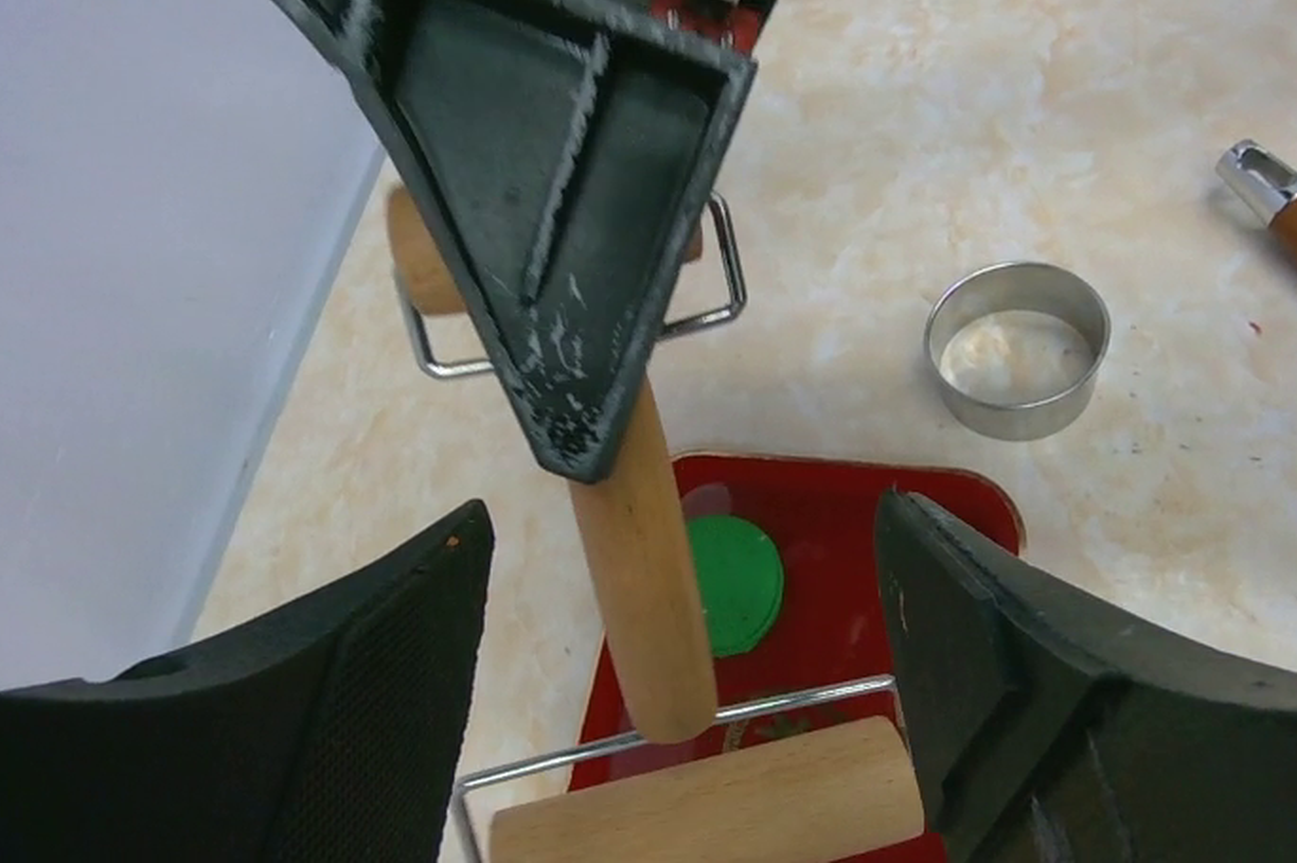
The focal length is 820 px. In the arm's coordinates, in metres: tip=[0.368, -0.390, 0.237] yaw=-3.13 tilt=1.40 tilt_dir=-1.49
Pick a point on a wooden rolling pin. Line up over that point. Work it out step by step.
Wooden rolling pin: pixel (629, 508)
Spot straight below the gripper: (904, 704)
Gap right in the image ≈ -0.017 m
Gap up in the image ≈ 0.007 m
Image right, in the arm's axes = (cos(yaw), sin(yaw)) = (cos(-3.13), sin(-3.13)) = (-1.000, -0.012)
Image up, in the arm's axes = (-sin(yaw), cos(yaw)) = (0.012, -1.000)
Move = gap right * image right + gap up * image up = -0.017 * (-1.000, -0.012) + 0.007 * (0.012, -1.000) = (0.017, -0.007) m
Target = tip + move = (0.368, -0.390) + (0.017, -0.007) = (0.385, -0.397) m
Length of the move = sqrt(0.017^2 + (-0.007)^2) = 0.018 m
Lined up to begin with (within 0.02 m)? 0.018 < 0.02, so yes
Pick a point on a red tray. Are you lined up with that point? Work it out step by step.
Red tray: pixel (807, 498)
Spot straight below the gripper: (904, 704)
Gap right in the image ≈ -0.030 m
Gap up in the image ≈ 0.089 m
Image right, in the arm's axes = (cos(yaw), sin(yaw)) = (cos(-3.13), sin(-3.13)) = (-1.000, -0.012)
Image up, in the arm's axes = (-sin(yaw), cos(yaw)) = (0.012, -1.000)
Move = gap right * image right + gap up * image up = -0.030 * (-1.000, -0.012) + 0.089 * (0.012, -1.000) = (0.031, -0.089) m
Target = tip + move = (0.368, -0.390) + (0.031, -0.089) = (0.399, -0.479) m
Length of the move = sqrt(0.031^2 + (-0.089)^2) = 0.094 m
Lined up (within 0.02 m)? 0.094 >= 0.02, so no
